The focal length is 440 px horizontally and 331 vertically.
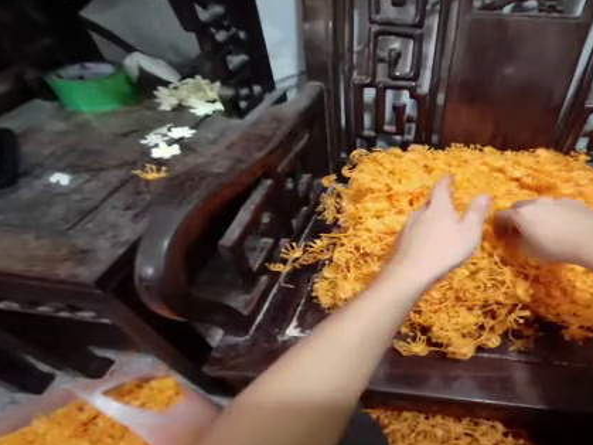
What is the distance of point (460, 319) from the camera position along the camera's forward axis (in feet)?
1.513

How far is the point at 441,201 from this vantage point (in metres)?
0.397

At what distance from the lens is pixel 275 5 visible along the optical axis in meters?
0.707

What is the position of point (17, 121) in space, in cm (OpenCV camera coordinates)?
(-35.5, -17.0, 74.0)

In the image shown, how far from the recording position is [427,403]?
568 mm

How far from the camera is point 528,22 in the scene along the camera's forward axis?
1.885 ft

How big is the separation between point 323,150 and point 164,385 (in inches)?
20.43

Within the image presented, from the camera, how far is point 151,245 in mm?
402

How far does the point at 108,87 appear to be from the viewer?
77.6 centimetres

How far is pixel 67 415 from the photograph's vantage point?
0.608 m

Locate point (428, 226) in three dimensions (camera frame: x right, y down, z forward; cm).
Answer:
(11.4, 0.4, 36.6)

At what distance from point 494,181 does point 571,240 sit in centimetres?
19.7

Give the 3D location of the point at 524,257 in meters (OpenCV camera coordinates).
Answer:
(0.251, 0.049, 0.442)

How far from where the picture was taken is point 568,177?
21.06 inches
